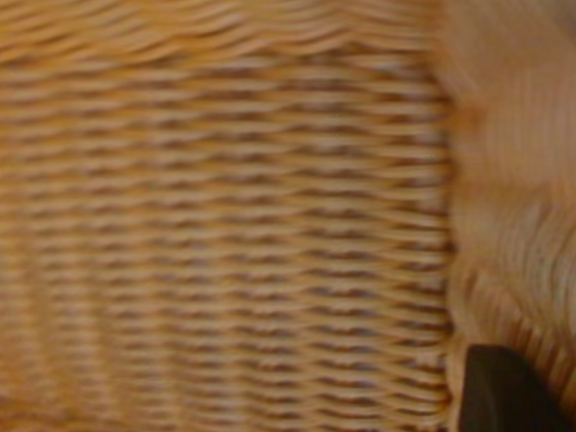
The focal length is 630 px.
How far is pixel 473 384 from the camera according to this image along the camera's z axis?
117mm

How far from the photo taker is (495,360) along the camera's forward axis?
0.115 metres

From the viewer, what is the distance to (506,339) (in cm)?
13.2

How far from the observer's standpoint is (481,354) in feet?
0.390

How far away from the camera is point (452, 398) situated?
17.9cm

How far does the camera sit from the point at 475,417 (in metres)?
0.114

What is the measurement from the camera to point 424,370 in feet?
0.588

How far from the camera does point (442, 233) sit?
16.9cm

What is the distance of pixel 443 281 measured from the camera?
173 mm

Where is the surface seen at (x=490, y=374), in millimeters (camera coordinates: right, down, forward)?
(35, 27, 110)
